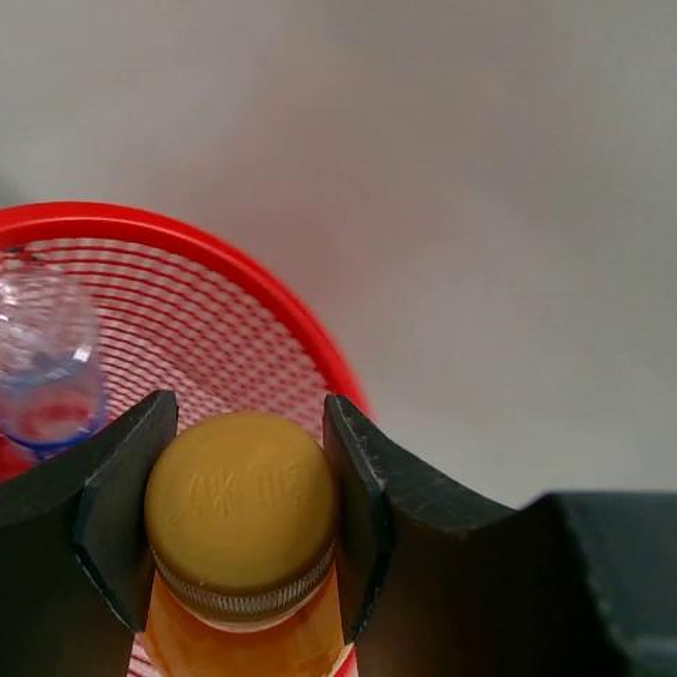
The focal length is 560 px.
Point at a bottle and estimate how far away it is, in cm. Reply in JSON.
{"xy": [240, 497], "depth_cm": 10.2}
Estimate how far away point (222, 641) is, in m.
0.11
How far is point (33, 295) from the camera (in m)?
0.27
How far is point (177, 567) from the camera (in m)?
0.10
